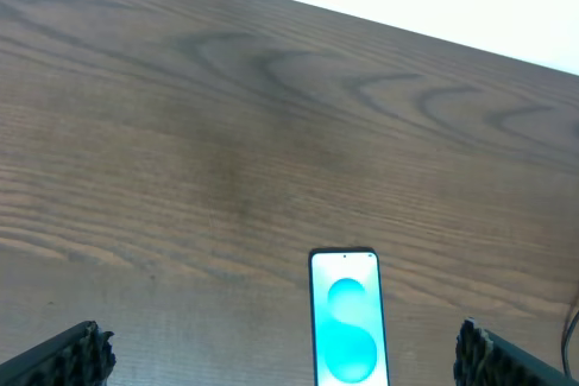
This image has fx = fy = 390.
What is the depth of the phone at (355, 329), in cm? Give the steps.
Physical size ≈ 7.4 cm
Endpoints: (312, 332), (384, 328)
Size in the image = √((384 − 312)² + (332 − 328)²) = 72 px
Depth = focal length × physical size / size in the image = 390 × 7.4 / 72 = 40.1 cm
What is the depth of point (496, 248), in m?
0.455
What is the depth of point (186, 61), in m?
0.428
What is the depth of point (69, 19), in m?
0.411
